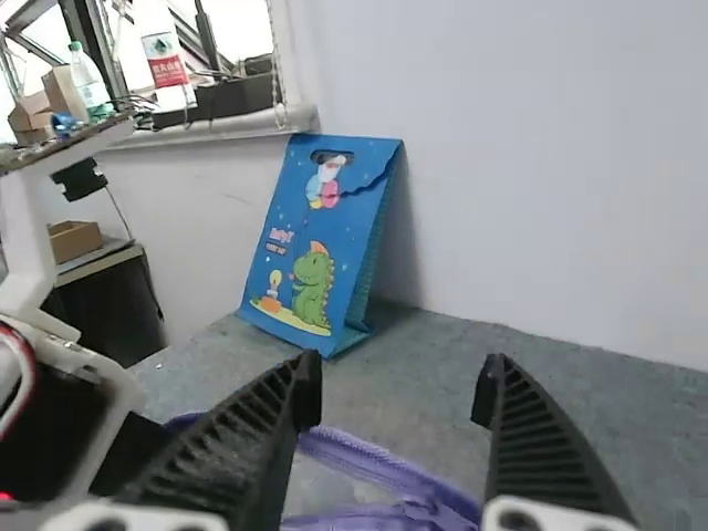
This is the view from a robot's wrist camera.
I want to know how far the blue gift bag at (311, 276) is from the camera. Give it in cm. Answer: 58.0 cm
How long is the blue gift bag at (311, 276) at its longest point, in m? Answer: 0.244 m
